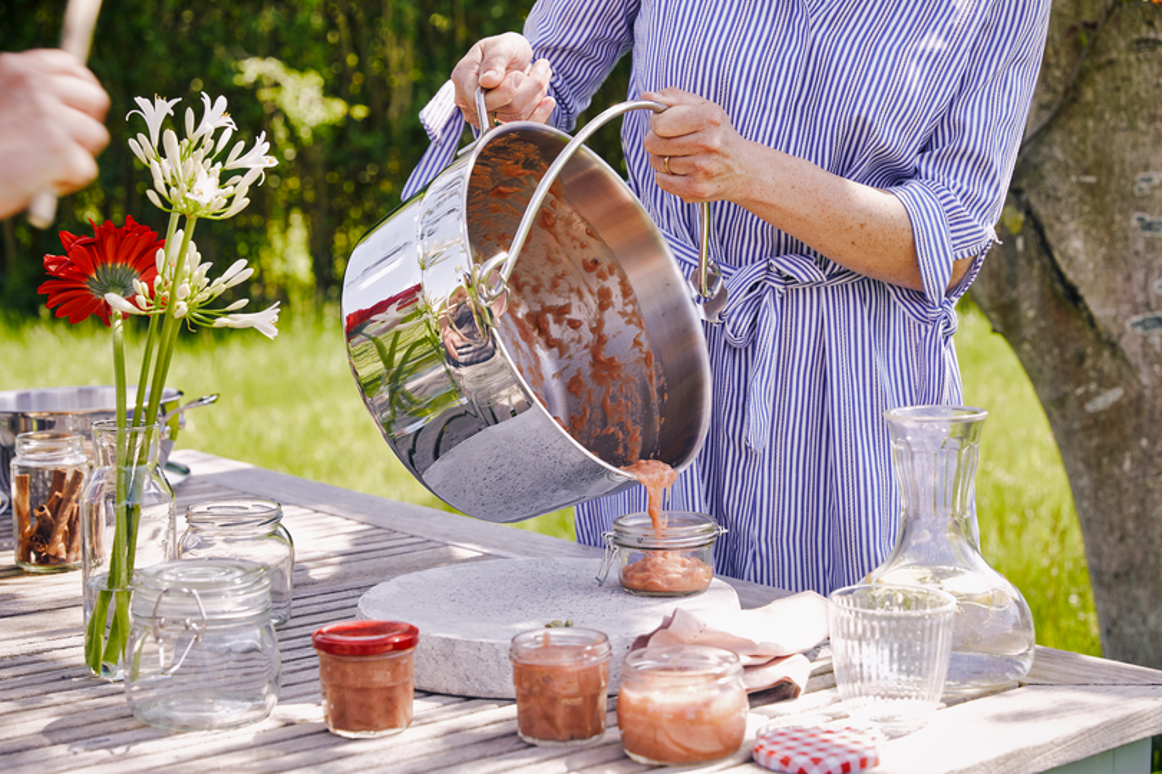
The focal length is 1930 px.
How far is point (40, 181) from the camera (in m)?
1.140
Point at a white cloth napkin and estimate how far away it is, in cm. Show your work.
Pixel: (755, 638)
Edge pixels: (639, 637), (824, 639)
Span in the image = sqrt((824 - 639)^2 + (639 - 637)^2) = 185 px
Physical span ≈ 13.6 cm
Distance = focal length * physical span / span in the image = 1930 * 13.6 / 185 = 141.9 cm
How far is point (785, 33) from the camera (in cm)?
182.7
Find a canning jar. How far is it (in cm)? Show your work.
Pixel: (201, 645)
Edge pixels: (197, 728), (207, 559)
Span in the image = sqrt((207 - 197)^2 + (728 - 559)^2) = 169 px
Physical span ≈ 11.8 cm
Distance = focal length * physical span / span in the image = 1930 * 11.8 / 169 = 134.8 cm
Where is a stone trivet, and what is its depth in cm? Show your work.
Pixel: (514, 608)
Edge pixels: (362, 617), (738, 596)
Span in the image = sqrt((738 - 362)^2 + (617 - 596)^2) = 377 px
Physical span ≈ 29.6 cm
Distance = focal length * physical span / span in the image = 1930 * 29.6 / 377 = 151.5 cm
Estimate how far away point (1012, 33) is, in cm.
177.5
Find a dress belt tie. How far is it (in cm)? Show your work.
Pixel: (762, 323)
Edge pixels: (748, 447), (771, 258)
Span in the image = sqrt((771 - 748)^2 + (447 - 258)^2) = 190 px
Physical span ≈ 18.1 cm
Distance = focal length * physical span / span in the image = 1930 * 18.1 / 190 = 183.9 cm
